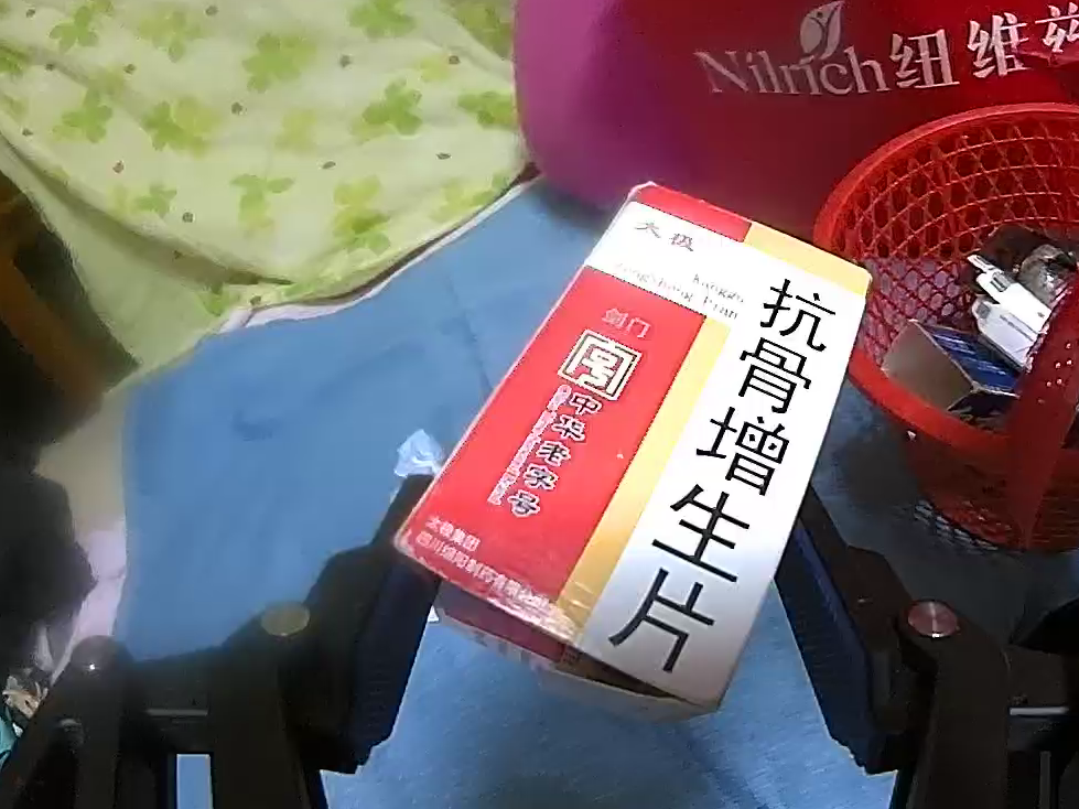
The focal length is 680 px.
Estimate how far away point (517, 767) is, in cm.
30.0
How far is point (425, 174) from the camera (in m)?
0.97
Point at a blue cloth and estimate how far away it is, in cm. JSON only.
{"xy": [248, 439], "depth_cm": 70.3}
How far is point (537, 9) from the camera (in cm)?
65.1
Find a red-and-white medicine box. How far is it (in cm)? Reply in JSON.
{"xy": [659, 429], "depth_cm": 9.5}
